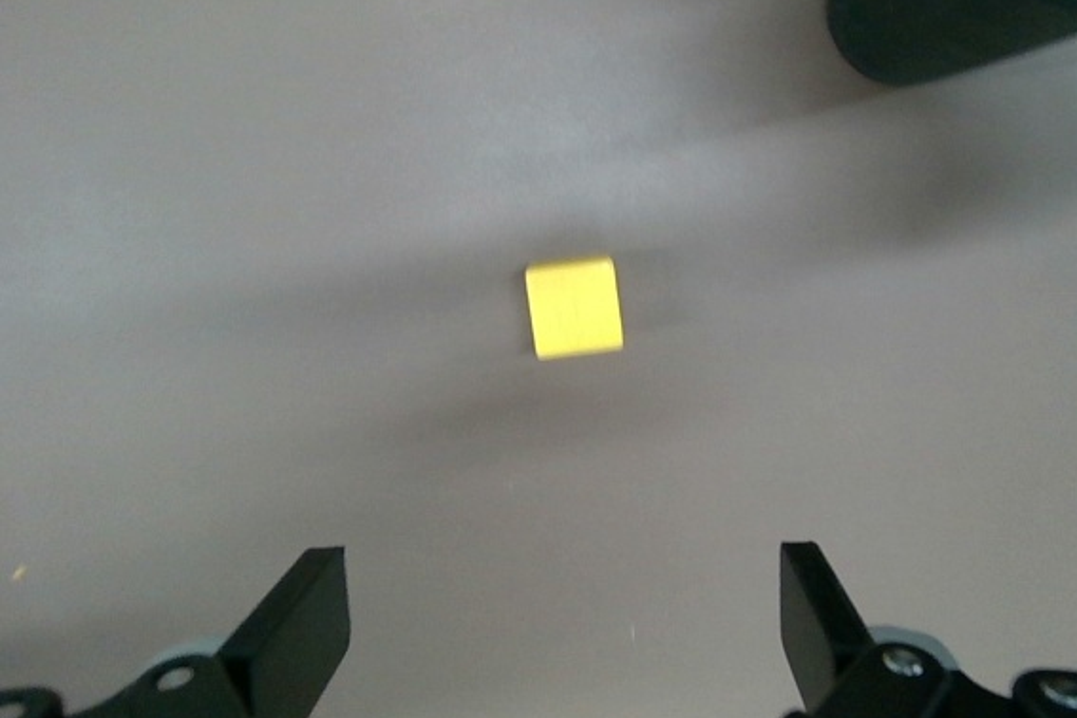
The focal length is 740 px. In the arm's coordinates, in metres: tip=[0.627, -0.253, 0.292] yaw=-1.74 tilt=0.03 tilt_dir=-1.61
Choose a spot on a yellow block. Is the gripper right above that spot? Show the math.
Yellow block: at (572, 295)
Where the gripper would land: (573, 346)
Error right in the image: about 0.000 m
Error up in the image: about 0.029 m
Image right, in the arm's axes = (cos(yaw), sin(yaw)) = (cos(-1.74), sin(-1.74)) = (-0.168, -0.986)
Image up, in the arm's axes = (-sin(yaw), cos(yaw)) = (0.986, -0.168)
Move = error right * image right + error up * image up = 0.000 * (-0.168, -0.986) + 0.029 * (0.986, -0.168) = (0.029, -0.005) m
Goal = tip + move = (0.627, -0.253) + (0.029, -0.005) = (0.656, -0.258) m
Length of the move = sqrt(0.029^2 + (-0.005)^2) = 0.029 m
Lined up (within 0.02 m)? 0.029 >= 0.02, so no
